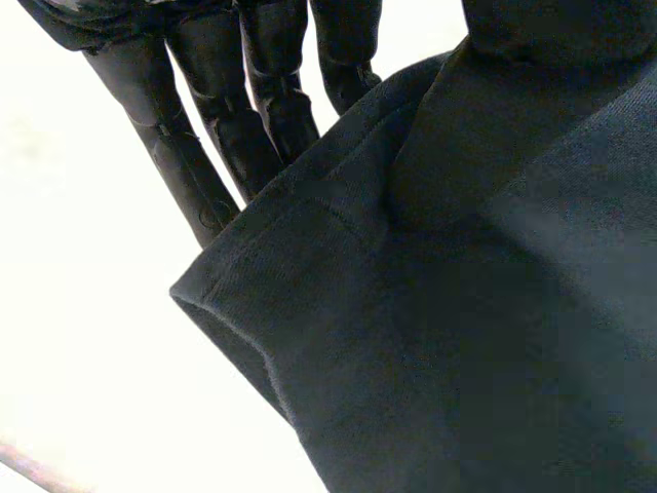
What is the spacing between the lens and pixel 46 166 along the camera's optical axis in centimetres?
51.9

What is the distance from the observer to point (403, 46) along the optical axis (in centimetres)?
69.4

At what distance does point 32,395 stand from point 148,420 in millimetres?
155

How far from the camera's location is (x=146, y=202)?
1.864 feet

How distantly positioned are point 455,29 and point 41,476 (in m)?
0.96

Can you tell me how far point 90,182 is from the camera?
54.0 centimetres

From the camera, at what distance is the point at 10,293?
519 millimetres

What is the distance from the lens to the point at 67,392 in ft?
1.83

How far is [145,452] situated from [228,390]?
151 mm

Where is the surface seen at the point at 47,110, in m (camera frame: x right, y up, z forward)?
(-0.362, 0.179, 0.513)

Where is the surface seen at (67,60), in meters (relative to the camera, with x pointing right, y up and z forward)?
(-0.338, 0.245, 0.514)

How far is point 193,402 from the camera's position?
0.61m

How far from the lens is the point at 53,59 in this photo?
0.51 metres

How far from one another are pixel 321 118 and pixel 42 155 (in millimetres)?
393
